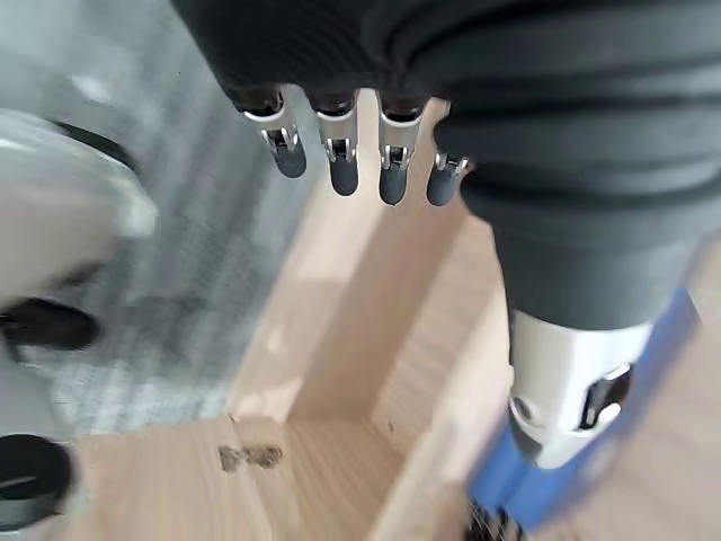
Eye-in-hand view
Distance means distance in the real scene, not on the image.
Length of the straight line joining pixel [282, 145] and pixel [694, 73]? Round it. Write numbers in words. Fourteen centimetres.
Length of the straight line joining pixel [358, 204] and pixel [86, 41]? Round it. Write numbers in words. Forty centimetres.
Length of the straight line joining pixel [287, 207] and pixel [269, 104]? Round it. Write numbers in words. Forty-nine centimetres.
